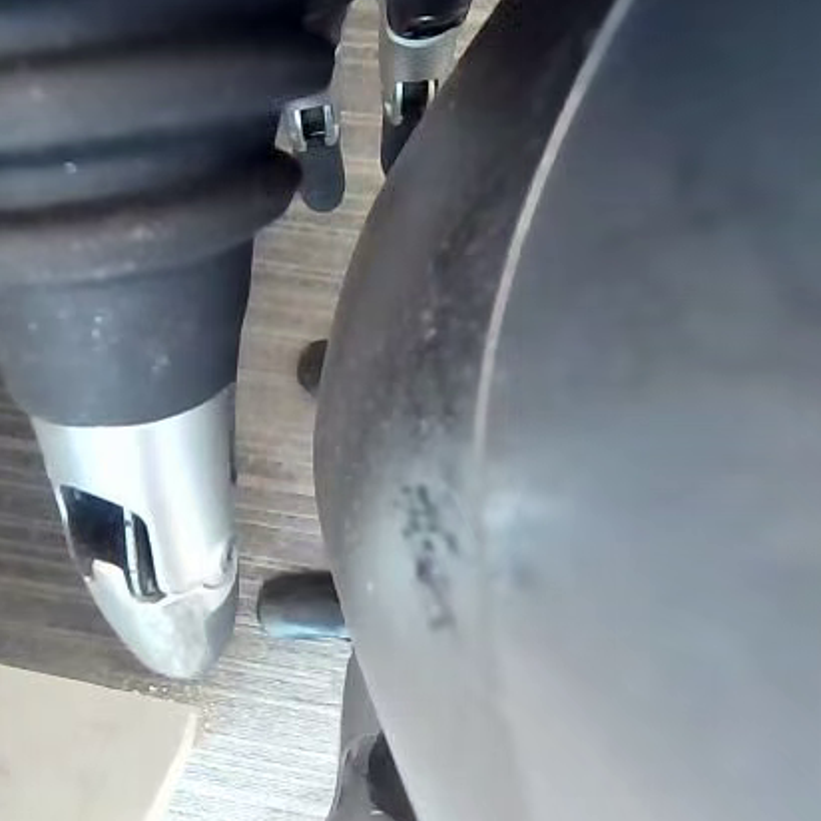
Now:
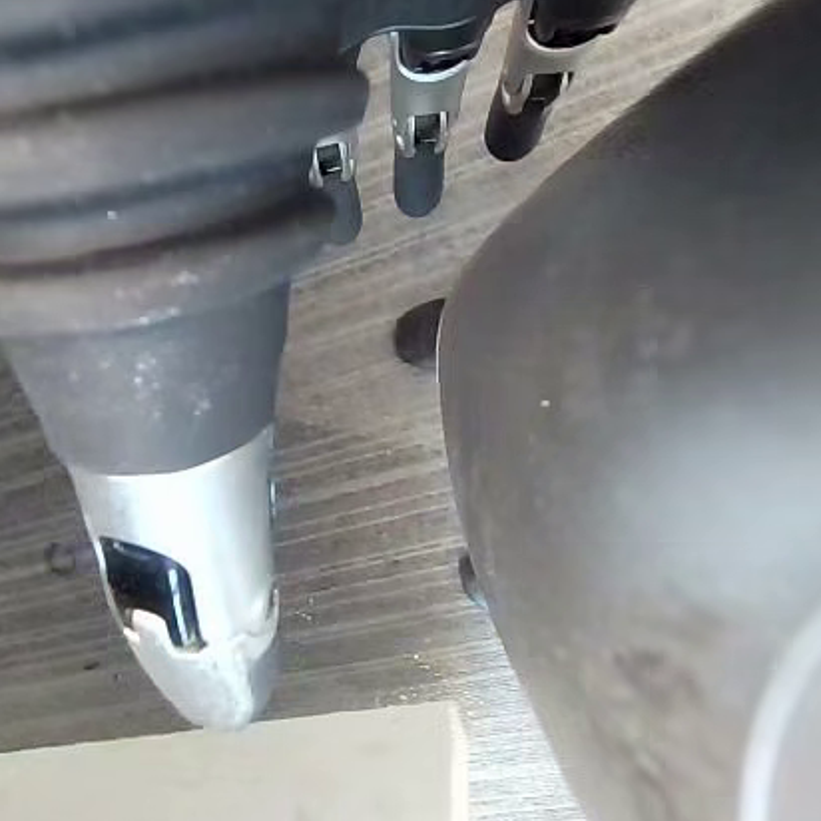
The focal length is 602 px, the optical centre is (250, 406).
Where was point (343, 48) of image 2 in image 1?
on the gripper
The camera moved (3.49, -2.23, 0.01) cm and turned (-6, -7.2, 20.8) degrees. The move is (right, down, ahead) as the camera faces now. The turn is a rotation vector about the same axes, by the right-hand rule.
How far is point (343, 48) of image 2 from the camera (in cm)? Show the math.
Same point in image 1: it moves with the camera, so can't triangulate
Depth by eye ≈ 4.4 cm
